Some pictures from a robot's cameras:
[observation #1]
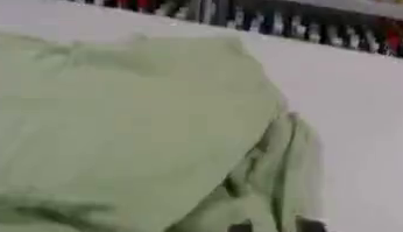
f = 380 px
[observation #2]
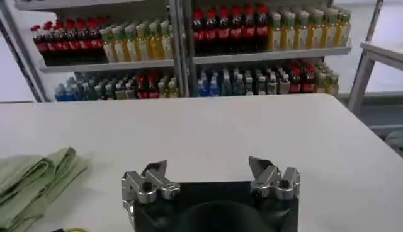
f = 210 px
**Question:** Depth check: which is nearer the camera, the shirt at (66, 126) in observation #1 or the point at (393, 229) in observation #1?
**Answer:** the point at (393, 229) in observation #1

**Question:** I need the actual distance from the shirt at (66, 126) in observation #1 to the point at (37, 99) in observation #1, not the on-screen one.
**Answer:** 6.1 centimetres

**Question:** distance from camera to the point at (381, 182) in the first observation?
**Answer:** 33.7 centimetres

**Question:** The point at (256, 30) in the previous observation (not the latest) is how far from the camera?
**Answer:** 135.4 centimetres

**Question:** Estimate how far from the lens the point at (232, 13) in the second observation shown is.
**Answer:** 113.0 centimetres

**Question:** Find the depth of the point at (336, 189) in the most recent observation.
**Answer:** 27.8 centimetres

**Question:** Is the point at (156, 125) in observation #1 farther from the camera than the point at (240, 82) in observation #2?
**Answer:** nope

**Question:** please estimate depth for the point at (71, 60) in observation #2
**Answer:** 127.3 centimetres

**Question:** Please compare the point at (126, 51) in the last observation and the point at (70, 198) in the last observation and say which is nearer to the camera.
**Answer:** the point at (70, 198) in the last observation

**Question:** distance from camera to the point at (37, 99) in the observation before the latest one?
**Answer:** 40.5 centimetres

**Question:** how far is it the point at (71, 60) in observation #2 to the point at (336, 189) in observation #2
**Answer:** 148.9 centimetres

